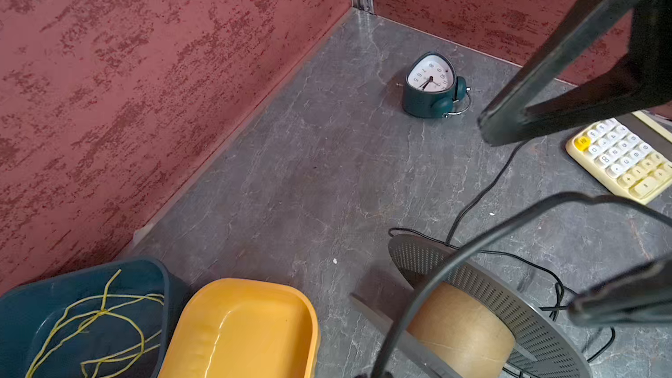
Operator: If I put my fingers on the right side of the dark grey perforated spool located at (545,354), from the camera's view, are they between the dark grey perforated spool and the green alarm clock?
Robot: No
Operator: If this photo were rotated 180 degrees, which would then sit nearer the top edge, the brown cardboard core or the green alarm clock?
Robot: The brown cardboard core
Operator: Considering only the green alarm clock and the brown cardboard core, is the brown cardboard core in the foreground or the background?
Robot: The foreground
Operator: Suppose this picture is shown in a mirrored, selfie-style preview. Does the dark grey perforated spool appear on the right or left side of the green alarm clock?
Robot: Left
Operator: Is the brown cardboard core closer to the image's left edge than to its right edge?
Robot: No
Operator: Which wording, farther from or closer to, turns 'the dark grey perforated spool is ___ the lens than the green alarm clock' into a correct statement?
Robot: Closer to
